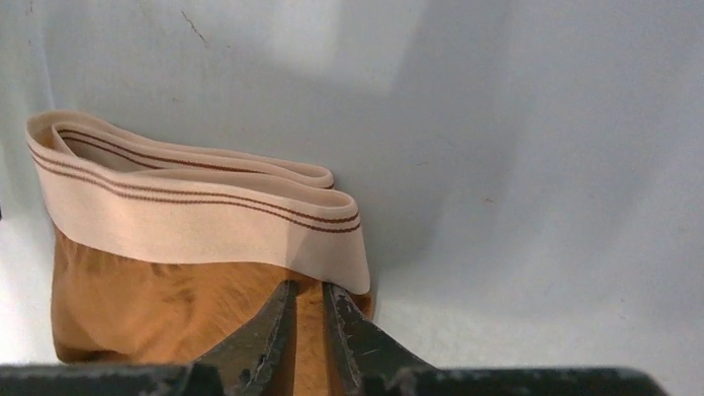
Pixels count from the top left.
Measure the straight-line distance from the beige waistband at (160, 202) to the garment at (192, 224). Around 14 millimetres.
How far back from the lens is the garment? About 154 millimetres.
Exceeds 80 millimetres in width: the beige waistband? no
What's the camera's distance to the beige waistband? The camera is 153 millimetres from the beige waistband.
